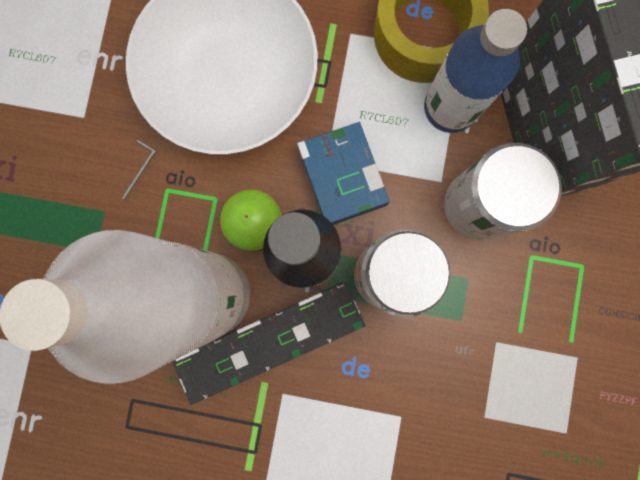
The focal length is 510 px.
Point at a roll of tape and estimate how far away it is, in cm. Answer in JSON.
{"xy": [415, 56], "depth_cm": 49.4}
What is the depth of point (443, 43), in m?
0.544
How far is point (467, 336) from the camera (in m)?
0.519
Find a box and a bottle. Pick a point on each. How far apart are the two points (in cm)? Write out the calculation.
Box: at (343, 173), depth ≈ 50.7 cm
Bottle: at (125, 305), depth ≈ 25.5 cm
Gap across the image ≈ 15.6 cm
Depth gap = 50.7 − 25.5 = 25.2 cm
Straight-line distance = √(gap across the image² + depth gap²) = √(15.6² + 25.2²) = 29.6 cm
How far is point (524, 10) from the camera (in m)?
0.546
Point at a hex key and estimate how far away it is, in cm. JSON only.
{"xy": [142, 169], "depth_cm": 53.4}
